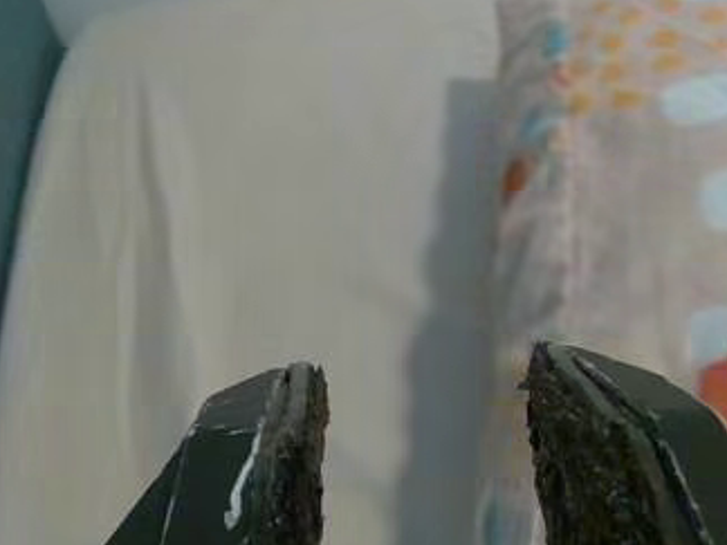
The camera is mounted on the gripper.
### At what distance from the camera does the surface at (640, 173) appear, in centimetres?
36.2 cm

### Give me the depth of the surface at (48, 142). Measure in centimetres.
70.7 cm

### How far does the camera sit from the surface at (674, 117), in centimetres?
37.5 cm

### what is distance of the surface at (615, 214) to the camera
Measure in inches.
14.0 in

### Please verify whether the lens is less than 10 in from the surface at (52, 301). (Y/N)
N

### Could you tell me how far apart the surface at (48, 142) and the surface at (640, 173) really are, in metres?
0.495 m

